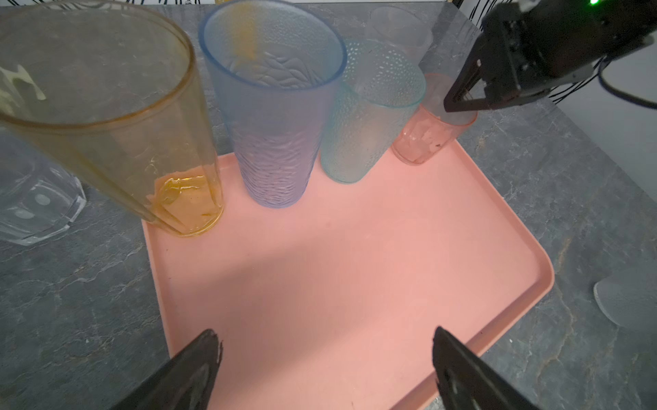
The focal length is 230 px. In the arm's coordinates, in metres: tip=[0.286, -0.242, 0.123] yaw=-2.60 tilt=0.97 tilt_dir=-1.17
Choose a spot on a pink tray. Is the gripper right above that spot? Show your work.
Pink tray: pixel (325, 285)
Where the gripper would land: (295, 340)
Offset right in the image ≈ 0.026 m
Offset up in the image ≈ 0.043 m
Image right, in the arm's axes = (cos(yaw), sin(yaw)) = (cos(-2.60), sin(-2.60)) = (-0.857, -0.516)
Image up, in the arm's axes = (-sin(yaw), cos(yaw)) = (0.516, -0.857)
Move = offset right × image right + offset up × image up = 0.026 × (-0.857, -0.516) + 0.043 × (0.516, -0.857) = (0.000, -0.050) m
Target = tip + move = (0.286, -0.242) + (0.000, -0.050) = (0.286, -0.292) m
Length of the move = √(0.000² + (-0.050)²) = 0.050 m
Lined up (within 0.02 m)? 0.050 ≥ 0.02, so no
